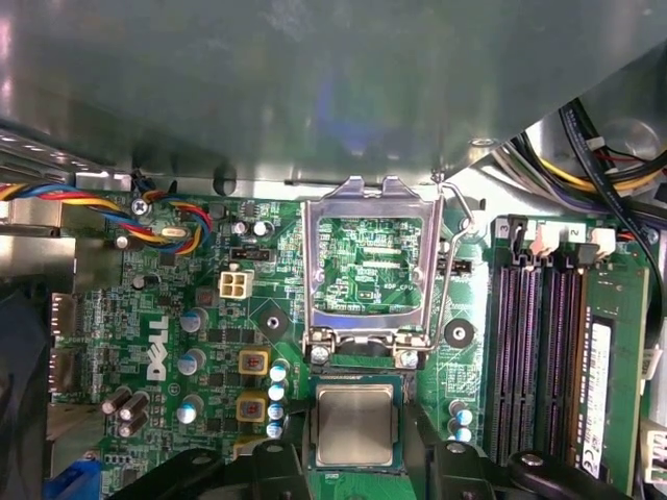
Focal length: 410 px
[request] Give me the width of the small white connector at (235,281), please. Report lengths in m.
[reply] Close to 0.012 m.
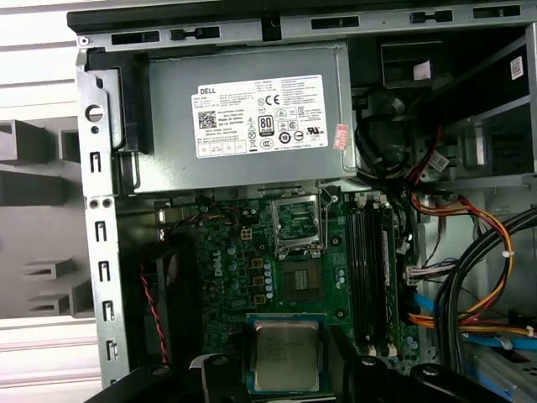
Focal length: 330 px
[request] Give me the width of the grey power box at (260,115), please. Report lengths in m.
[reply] Close to 0.078 m.
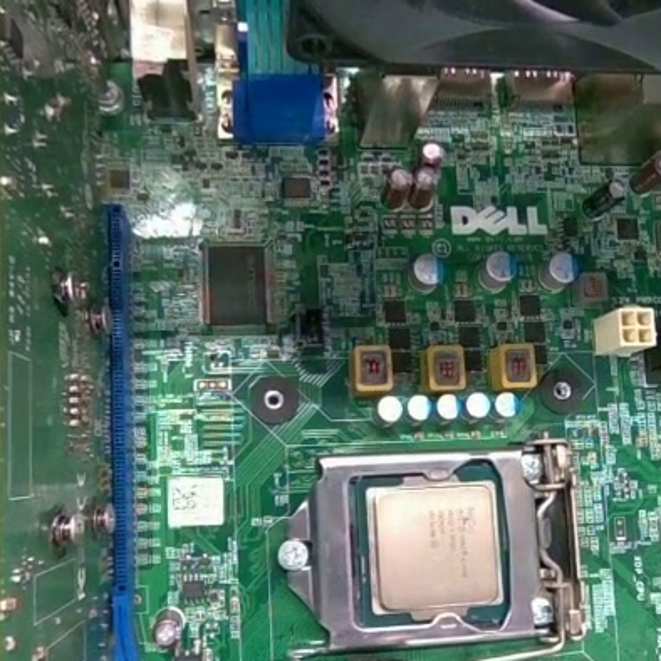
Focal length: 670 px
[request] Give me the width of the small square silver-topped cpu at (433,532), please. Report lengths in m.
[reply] Close to 0.031 m.
